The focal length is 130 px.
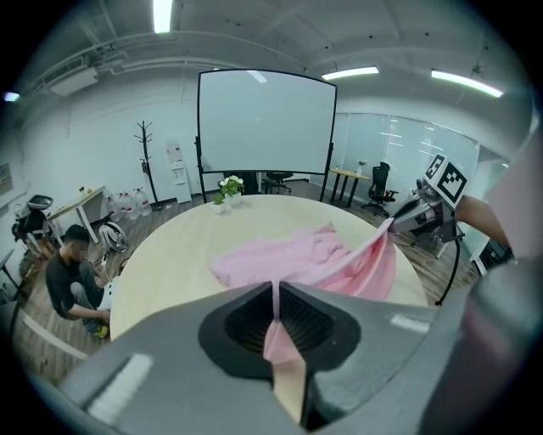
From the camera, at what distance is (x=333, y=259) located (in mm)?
288

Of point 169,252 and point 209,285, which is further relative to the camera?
point 169,252

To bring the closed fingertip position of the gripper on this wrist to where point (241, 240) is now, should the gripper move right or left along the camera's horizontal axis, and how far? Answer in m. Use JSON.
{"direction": "left", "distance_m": 0.114}

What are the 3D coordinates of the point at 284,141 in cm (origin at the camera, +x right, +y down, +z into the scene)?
(9.7, -68.1, 100.9)

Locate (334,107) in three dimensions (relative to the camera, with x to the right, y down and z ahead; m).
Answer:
(0.558, -1.027, 0.880)

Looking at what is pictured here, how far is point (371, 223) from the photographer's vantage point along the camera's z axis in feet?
6.973

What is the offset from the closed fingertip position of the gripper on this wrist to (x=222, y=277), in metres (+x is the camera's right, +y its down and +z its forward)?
(-0.123, 0.077, 0.156)

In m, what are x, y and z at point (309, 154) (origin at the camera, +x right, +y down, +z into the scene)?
(0.332, -0.612, 1.095)

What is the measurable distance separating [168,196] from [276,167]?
8.164 ft

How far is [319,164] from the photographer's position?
3.804 ft

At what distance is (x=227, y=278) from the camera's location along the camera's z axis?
0.857ft

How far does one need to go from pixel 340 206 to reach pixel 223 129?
2.654 m

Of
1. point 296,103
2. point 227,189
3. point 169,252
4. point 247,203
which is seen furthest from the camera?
point 296,103

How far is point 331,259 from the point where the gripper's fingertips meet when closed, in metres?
0.227

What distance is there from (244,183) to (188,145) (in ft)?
5.566

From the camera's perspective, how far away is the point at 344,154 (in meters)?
3.138

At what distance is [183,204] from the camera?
7.637 feet

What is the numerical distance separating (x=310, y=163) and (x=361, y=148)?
9.269ft

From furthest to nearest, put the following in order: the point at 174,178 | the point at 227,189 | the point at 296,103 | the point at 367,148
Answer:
the point at 367,148 → the point at 174,178 → the point at 296,103 → the point at 227,189

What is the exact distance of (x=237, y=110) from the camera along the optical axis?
2.688 ft

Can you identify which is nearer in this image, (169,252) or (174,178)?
(169,252)

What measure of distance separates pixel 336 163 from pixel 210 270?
4.164m

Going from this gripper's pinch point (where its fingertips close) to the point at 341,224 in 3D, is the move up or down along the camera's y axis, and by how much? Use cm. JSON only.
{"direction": "up", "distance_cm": 3.2}

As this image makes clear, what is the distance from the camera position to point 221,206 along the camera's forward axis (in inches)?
21.80

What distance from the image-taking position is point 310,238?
0.381 m

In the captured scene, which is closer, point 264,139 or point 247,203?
point 247,203

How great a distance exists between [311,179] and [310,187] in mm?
621
